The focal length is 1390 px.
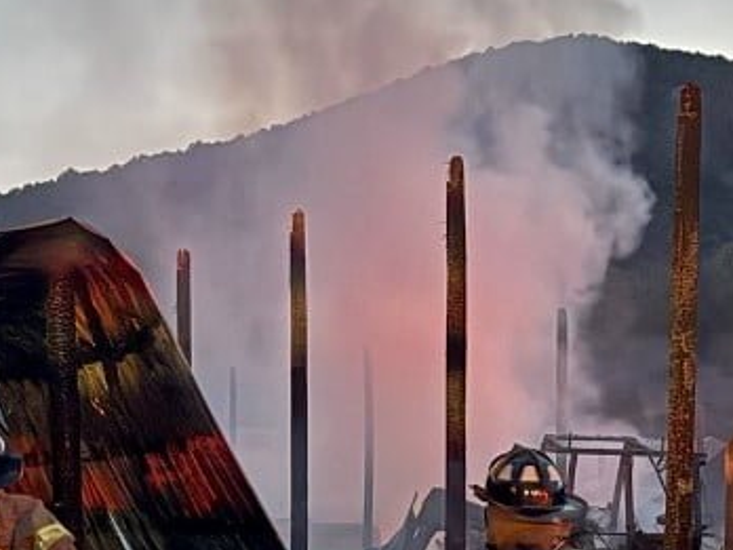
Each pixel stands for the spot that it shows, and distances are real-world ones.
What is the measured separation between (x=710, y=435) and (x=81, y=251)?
92.6 feet

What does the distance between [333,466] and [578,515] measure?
3316 cm

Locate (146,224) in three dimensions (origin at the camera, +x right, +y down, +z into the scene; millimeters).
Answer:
(-9937, -2301, 62660)

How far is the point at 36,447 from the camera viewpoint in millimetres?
9619

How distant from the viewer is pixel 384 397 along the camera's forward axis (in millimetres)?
35081

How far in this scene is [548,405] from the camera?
33.2 meters

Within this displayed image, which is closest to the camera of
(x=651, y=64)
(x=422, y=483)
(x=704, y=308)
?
(x=422, y=483)

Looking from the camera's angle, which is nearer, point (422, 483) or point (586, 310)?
point (422, 483)

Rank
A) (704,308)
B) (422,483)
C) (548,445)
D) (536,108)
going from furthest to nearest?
1. (536,108)
2. (704,308)
3. (422,483)
4. (548,445)

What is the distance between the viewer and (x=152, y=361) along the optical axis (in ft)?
25.6

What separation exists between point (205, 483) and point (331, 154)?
168ft

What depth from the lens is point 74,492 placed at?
7.52m

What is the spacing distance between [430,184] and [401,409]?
7981 millimetres

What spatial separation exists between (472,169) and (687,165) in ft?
86.9

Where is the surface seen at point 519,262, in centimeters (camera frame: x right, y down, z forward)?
(354, -27, 3352)

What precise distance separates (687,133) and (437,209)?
93.8 feet

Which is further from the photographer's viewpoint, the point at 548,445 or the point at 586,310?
the point at 586,310

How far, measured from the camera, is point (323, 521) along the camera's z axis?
1356 inches

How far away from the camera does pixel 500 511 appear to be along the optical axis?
4.62 m

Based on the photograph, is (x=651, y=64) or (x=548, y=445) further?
(x=651, y=64)

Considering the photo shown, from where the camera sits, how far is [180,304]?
14536 mm

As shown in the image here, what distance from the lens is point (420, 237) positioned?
1458 inches

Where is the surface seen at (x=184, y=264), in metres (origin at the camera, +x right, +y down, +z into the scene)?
(-1.90, -0.11, 14.47)
